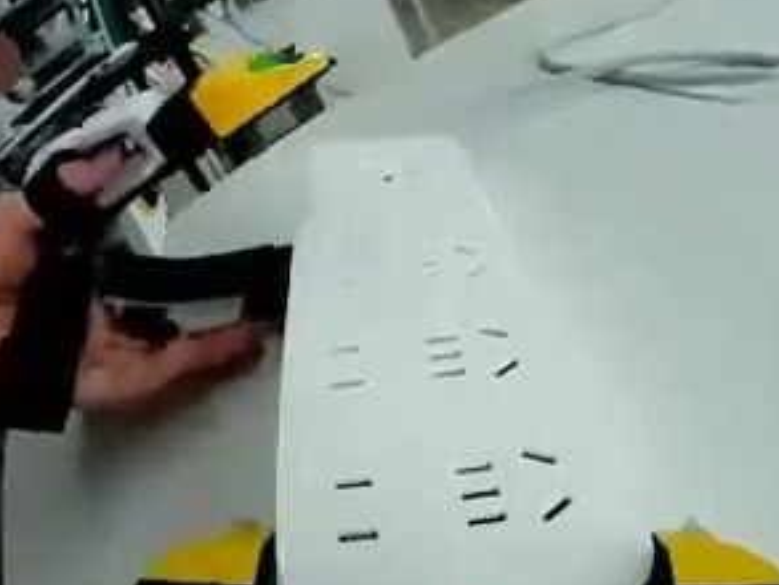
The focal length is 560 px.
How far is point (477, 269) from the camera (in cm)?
17.6
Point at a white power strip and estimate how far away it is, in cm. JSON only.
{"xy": [461, 541], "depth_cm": 9.5}
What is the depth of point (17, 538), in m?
0.191
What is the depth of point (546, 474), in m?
0.108
